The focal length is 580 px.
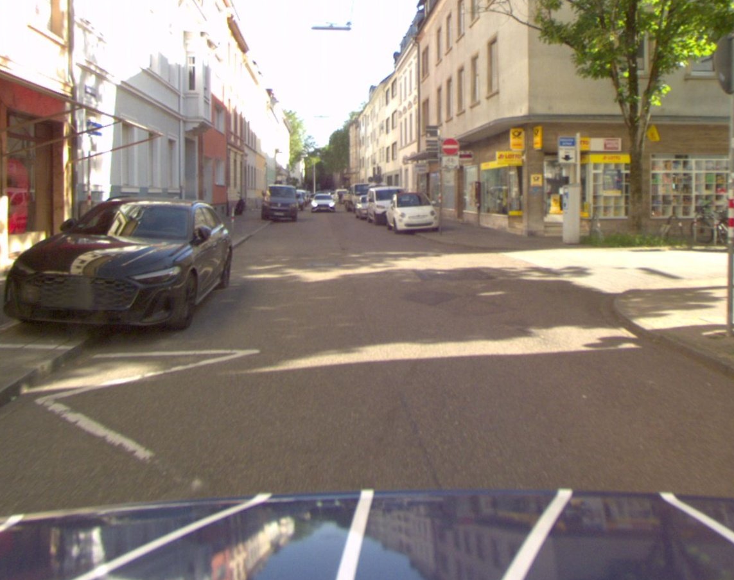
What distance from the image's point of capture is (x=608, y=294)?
9897mm

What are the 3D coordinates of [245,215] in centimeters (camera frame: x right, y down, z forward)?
(-725, -456, 3498)

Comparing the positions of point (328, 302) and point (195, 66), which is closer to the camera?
point (328, 302)

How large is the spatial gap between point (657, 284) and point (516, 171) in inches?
431

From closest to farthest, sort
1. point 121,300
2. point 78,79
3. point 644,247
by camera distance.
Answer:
1. point 121,300
2. point 78,79
3. point 644,247

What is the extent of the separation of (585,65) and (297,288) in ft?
36.3

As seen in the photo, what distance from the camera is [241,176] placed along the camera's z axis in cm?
3816

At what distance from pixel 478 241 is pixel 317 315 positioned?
35.9ft

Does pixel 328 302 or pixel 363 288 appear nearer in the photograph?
pixel 328 302

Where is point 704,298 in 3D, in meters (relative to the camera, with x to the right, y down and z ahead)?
(5.11, 0.10, 8.94)

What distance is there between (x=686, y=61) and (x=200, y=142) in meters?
18.4

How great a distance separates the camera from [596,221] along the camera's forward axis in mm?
15704

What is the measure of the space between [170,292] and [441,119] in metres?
27.9

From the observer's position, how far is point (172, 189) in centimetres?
2073

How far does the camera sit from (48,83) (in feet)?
35.1

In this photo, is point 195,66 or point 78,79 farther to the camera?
point 195,66

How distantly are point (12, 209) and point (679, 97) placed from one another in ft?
61.3

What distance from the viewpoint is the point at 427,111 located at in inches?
1391

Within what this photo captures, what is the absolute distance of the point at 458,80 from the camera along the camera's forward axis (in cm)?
2685

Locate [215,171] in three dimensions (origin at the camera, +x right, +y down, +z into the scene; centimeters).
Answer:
(-730, -579, 2779)

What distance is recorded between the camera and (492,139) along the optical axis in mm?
21596

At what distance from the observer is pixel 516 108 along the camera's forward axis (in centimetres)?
1885

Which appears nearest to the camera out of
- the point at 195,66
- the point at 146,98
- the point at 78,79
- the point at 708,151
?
the point at 78,79
